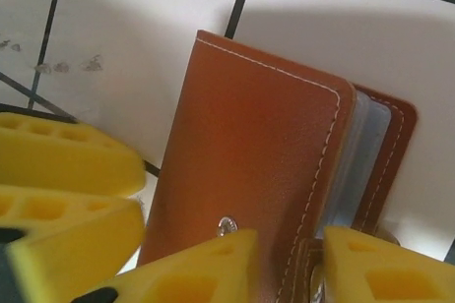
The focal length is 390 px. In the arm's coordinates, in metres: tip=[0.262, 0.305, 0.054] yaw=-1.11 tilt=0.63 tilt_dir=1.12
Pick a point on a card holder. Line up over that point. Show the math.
Card holder: pixel (261, 122)
Spot straight below the gripper: (309, 233)
Offset right in the picture ~ -0.017 m
Offset up in the picture ~ 0.029 m
Picture right, in the arm's axes = (cos(yaw), sin(yaw)) = (cos(-1.11), sin(-1.11)) = (0.445, -0.896)
Picture up, in the arm's axes = (-sin(yaw), cos(yaw)) = (0.896, 0.445)
Move = offset right * picture right + offset up * picture up = -0.017 * (0.445, -0.896) + 0.029 * (0.896, 0.445) = (0.018, 0.028) m
New position = tip + move = (0.262, 0.305) + (0.018, 0.028) = (0.280, 0.333) m
Length of the move = sqrt(0.018**2 + 0.028**2) = 0.033 m
Lined up to begin with (within 0.02 m)? 0.033 >= 0.02, so no
